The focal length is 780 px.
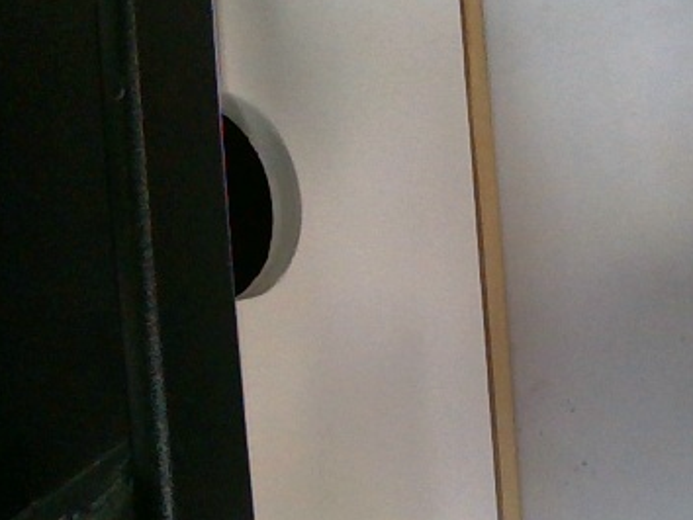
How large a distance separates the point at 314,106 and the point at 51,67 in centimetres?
8.1

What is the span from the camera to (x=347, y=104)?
182 millimetres

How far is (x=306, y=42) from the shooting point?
0.564ft

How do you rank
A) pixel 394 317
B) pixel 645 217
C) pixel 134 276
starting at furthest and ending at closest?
1. pixel 645 217
2. pixel 394 317
3. pixel 134 276

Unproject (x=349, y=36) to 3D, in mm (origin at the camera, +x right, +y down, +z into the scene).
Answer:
(1, -52, 185)

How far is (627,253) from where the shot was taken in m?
0.214

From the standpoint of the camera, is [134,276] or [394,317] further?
[394,317]

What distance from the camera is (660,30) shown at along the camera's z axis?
20.9 cm

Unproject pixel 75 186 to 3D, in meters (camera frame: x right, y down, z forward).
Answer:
(-0.031, -0.008, 0.094)

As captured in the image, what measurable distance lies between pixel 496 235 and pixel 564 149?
32mm

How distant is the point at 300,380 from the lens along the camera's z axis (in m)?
0.158

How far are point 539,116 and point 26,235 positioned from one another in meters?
0.169

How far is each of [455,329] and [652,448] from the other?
6.5 centimetres

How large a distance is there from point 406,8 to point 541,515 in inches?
5.96

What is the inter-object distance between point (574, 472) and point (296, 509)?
0.106 meters

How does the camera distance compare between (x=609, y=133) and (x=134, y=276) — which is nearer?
(x=134, y=276)

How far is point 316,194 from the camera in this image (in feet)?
0.553

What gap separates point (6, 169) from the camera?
0.098 metres

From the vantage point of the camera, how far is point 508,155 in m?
0.237

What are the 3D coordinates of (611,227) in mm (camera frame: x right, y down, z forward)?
(75, -9, 217)

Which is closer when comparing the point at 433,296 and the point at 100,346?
the point at 100,346

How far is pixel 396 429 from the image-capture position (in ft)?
0.605

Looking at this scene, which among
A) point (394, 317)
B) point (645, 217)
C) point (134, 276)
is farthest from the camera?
point (645, 217)
